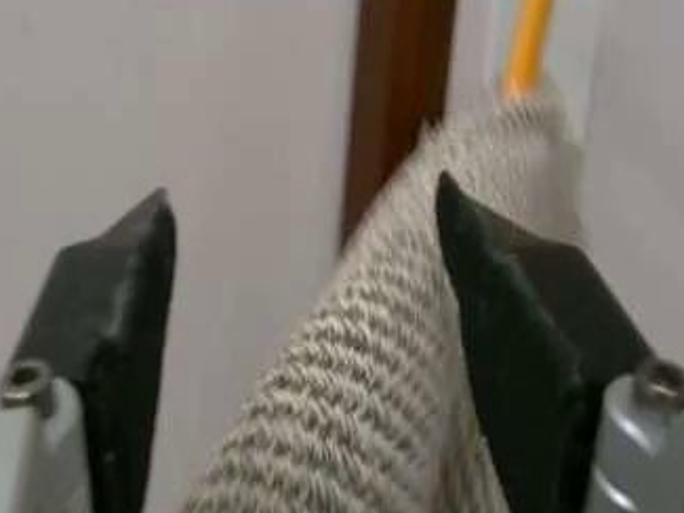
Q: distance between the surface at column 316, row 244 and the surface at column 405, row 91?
Roughly 21.0 centimetres.
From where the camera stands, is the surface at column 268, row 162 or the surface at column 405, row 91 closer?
The surface at column 405, row 91.
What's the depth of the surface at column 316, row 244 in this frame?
Roughly 51.2 centimetres.
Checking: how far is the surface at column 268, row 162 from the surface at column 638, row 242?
Roughly 34.1 centimetres.
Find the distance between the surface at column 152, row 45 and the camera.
Roughly 44.4 centimetres.
